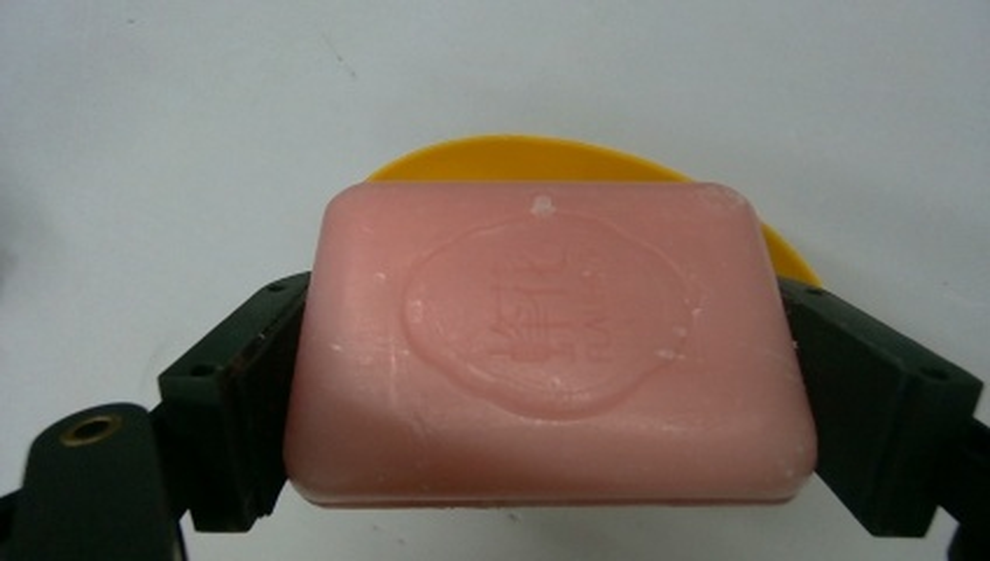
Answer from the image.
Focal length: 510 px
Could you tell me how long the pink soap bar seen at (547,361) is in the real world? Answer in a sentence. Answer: The maximum extent of the pink soap bar seen at (547,361) is roughly 0.075 meters.
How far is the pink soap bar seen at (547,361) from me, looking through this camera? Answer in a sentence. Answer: The pink soap bar seen at (547,361) has a depth from the camera of 0.073 meters.
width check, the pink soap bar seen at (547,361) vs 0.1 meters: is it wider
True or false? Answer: false
